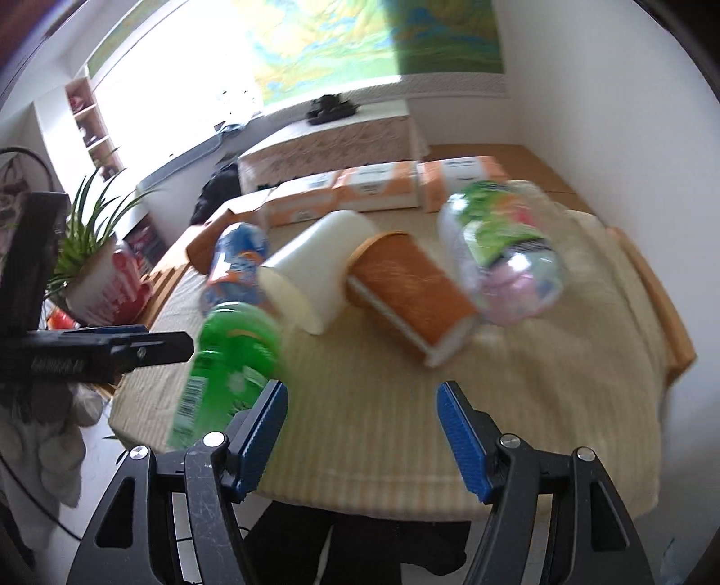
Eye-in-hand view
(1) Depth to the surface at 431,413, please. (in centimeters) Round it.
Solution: It's 18 centimeters away.
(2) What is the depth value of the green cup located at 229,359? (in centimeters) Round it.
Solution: Around 17 centimeters.
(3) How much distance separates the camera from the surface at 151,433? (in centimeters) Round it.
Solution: 20 centimeters, roughly.
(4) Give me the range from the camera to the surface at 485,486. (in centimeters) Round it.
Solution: Maybe 6 centimeters.
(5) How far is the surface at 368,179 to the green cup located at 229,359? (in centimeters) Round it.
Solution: About 28 centimeters apart.
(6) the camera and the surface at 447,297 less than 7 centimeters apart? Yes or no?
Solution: no
